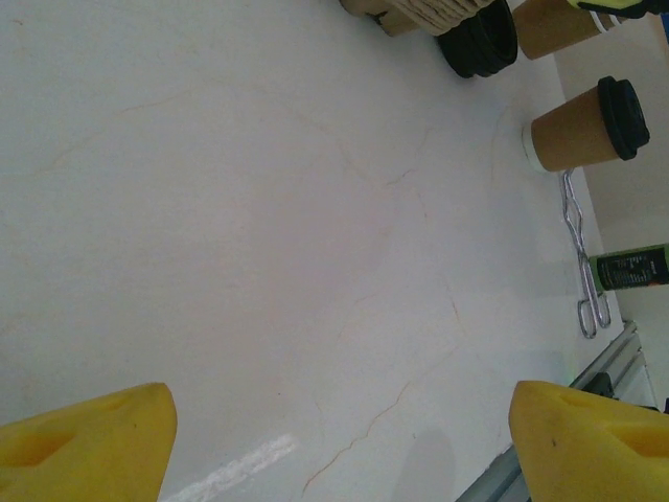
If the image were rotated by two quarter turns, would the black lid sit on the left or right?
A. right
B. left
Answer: B. left
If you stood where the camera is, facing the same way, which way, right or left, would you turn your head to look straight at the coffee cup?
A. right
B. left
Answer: A. right
